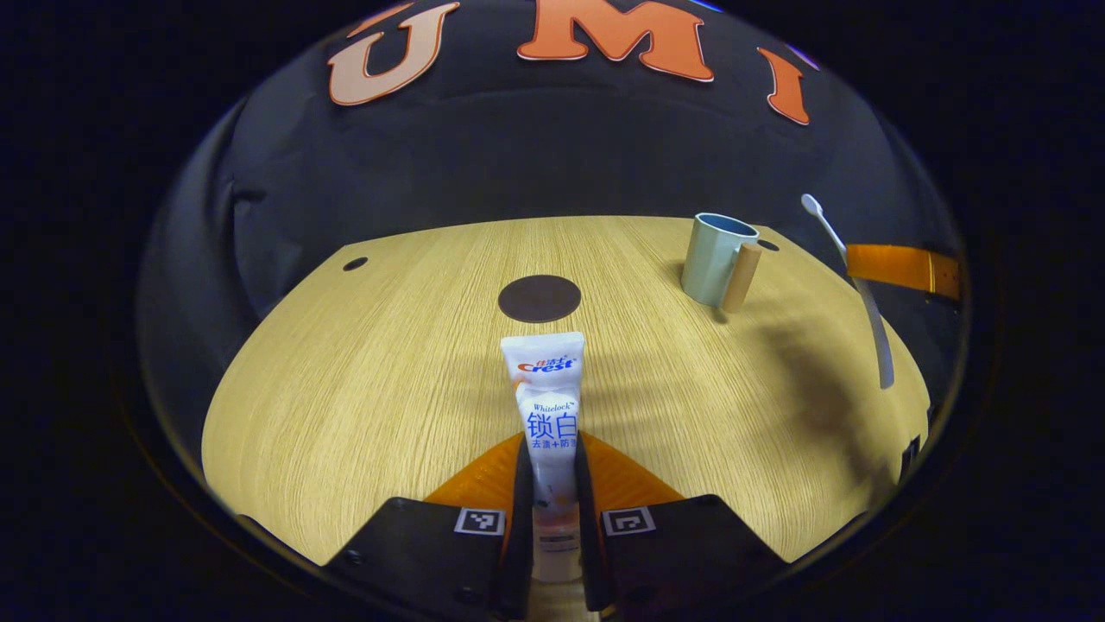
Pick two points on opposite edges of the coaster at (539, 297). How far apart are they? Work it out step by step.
Actual size ≈ 9.0 cm
Opposite edges: (498, 298), (580, 298)
Size in the image = 580 - 498 = 82 px
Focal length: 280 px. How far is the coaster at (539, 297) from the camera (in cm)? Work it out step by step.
Depth = focal length × actual size / size in the image = 280 × 9.0 / 82 = 30.7 cm
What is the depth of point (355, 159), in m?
0.381
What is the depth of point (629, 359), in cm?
22.5
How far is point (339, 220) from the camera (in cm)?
48.0
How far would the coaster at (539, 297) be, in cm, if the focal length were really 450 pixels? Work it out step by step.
Depth = focal length × actual size / size in the image = 450 × 9.0 / 82 = 49.4 cm
